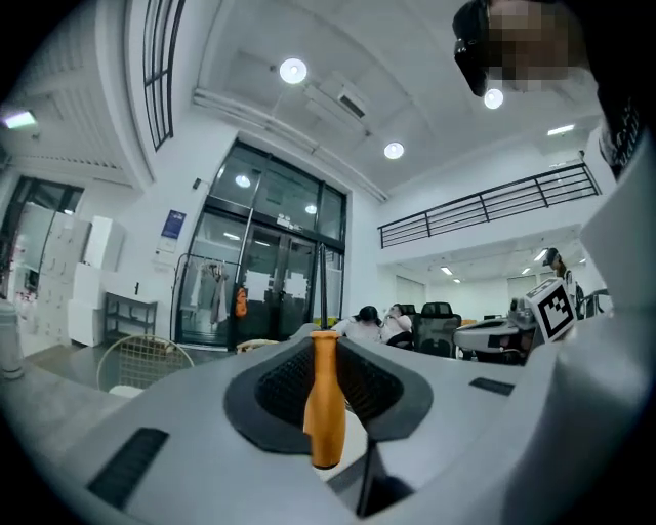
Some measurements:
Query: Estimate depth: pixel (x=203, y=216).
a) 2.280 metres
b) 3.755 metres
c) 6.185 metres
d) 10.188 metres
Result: a
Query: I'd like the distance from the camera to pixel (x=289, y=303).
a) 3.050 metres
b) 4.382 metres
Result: a
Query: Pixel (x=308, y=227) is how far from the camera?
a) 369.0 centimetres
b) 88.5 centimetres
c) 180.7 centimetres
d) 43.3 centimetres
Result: a
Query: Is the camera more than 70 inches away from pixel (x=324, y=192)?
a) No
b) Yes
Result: b
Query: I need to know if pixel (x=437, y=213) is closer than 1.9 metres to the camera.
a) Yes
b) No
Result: b
